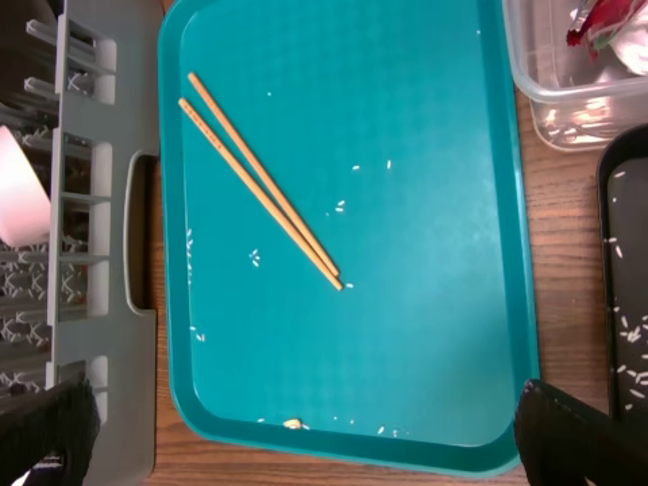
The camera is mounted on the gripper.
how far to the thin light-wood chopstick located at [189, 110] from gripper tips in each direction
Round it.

I'd say 0.11 metres to the left, 0.01 metres up and 0.36 metres forward.

